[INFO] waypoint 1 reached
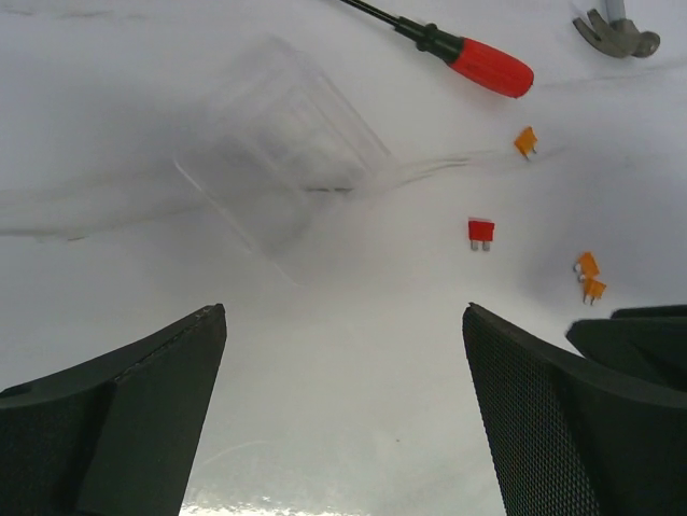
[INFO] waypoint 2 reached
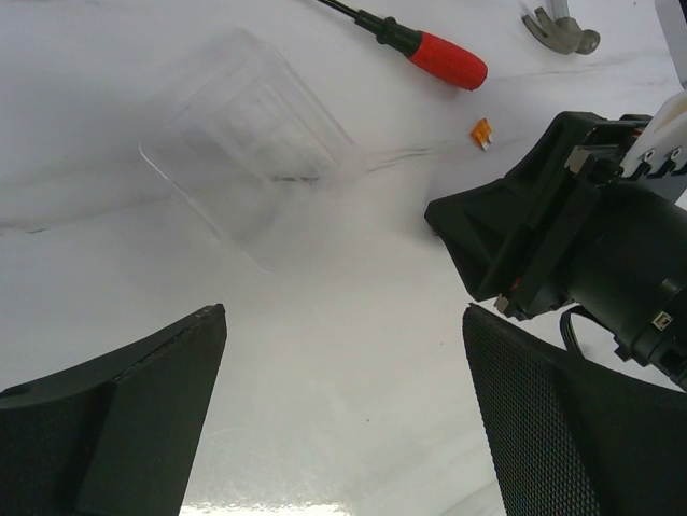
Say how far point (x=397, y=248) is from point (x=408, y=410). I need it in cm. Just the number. 10
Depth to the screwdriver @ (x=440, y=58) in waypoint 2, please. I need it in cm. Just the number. 27
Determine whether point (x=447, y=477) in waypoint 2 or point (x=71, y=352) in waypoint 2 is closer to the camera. point (x=71, y=352) in waypoint 2
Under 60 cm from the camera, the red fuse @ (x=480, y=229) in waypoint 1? Yes
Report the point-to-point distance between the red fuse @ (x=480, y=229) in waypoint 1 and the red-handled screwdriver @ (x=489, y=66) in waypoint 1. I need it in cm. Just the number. 10
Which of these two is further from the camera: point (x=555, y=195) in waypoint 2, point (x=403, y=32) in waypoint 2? point (x=403, y=32) in waypoint 2
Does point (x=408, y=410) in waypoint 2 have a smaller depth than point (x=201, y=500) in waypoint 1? No
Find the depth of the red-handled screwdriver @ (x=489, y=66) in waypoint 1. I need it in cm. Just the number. 26
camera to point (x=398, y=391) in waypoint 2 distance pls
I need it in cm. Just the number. 26
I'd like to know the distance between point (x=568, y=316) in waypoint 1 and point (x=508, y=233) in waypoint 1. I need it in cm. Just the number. 8
